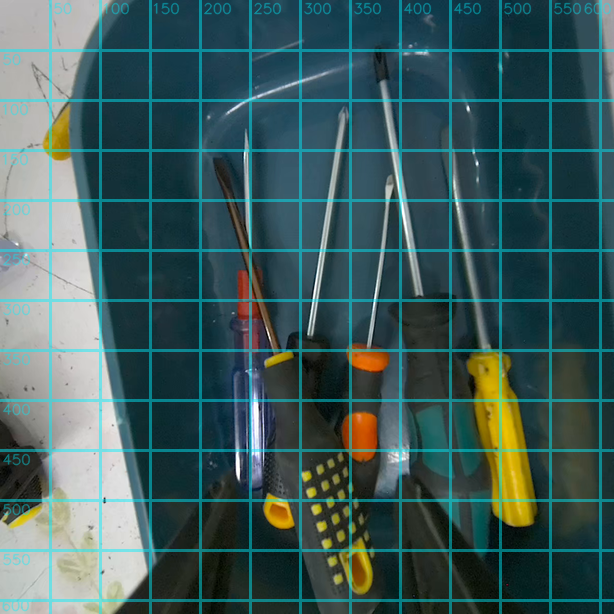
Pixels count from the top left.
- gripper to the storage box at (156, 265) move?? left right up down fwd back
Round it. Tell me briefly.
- To get to the storage box at (156, 265): 7 cm left, 3 cm up and 8 cm forward.
